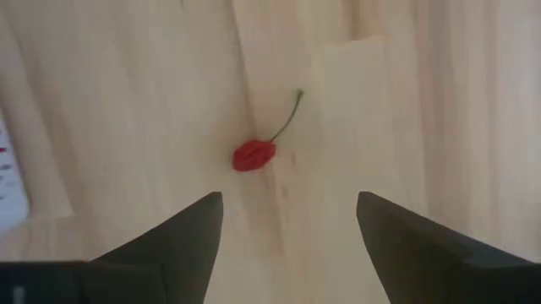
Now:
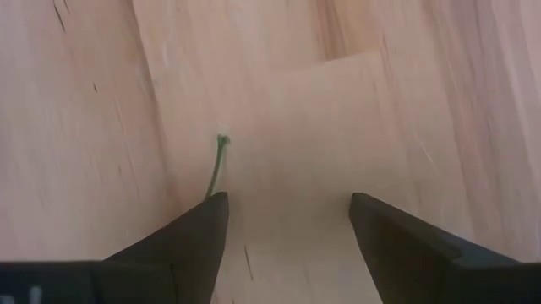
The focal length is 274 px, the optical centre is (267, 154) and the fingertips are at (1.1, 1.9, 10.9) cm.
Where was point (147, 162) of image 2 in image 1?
[234, 95]
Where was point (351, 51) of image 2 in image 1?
[365, 34]
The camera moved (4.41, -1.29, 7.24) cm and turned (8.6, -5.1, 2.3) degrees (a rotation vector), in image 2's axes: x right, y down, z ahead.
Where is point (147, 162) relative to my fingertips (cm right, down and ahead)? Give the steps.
In image 1: (234, 95)
Lens distortion: small
Without the rotation = (234, 95) rotated by (-8.6, 5.1, -2.3) degrees = (258, 138)
Shift in x = 258 − 147 = 111 px
Pixels from centre = 258 − 267 = -9 px
Depth = (focal length × move right − pixels from centre × move ahead) ÷ shift = (274 × 4.41 − (-9) × 7.24) ÷ 111 = (1208.34 − (-65.16)) ÷ 111 = 1273.5 ÷ 111 = 11.5 cm
Right of the camera = (x − centre x) × depth ÷ focal length = (147 − 267) × 11.5 ÷ 274 = -5.0 cm
Down from the camera = (y − centre y) × depth ÷ focal length = (162 − 154) × 11.5 ÷ 274 = 0.3 cm
Offset = (right, down, depth) − fingertips = (-5.0, 0.3, 11.5) − (1.1, 1.9, 10.9) = (-6.1, -1.6, 0.6) cm
Would closing now pinch that exact spot? no
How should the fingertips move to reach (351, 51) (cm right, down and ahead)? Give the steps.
In image 1: (365, 34)
Lens distortion: small
Without the rotation = (365, 34) rotated by (-8.6, 5.1, -2.3) degrees = (383, 73)
Shift in x = 383 − 351 = 32 px
Pixels from centre = 383 − 267 = 116 px
Depth = (focal length × move right − pixels from centre × move ahead) ÷ shift = (274 × 4.41 − 116 × 7.24) ÷ 32 = (1208.34 − 839.84) ÷ 32 = 368.5 ÷ 32 = 11.5 cm
Right of the camera = (x − centre x) × depth ÷ focal length = (351 − 267) × 11.5 ÷ 274 = 3.5 cm
Down from the camera = (y − centre y) × depth ÷ focal length = (51 − 154) × 11.5 ÷ 274 = -4.3 cm
Offset = (right, down, depth) − fingertips = (3.5, -4.3, 11.5) − (1.1, 1.9, 10.9) = (2.4, -6.2, 0.6) cm
Would closing now pinch that exact spot? no
